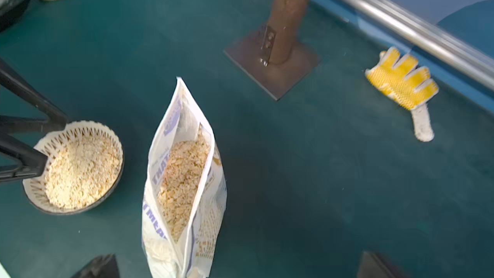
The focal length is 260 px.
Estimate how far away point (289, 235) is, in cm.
37.8
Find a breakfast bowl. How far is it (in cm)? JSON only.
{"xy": [83, 125], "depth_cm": 36.4}
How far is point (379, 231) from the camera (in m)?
0.40
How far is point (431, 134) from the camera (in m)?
0.48
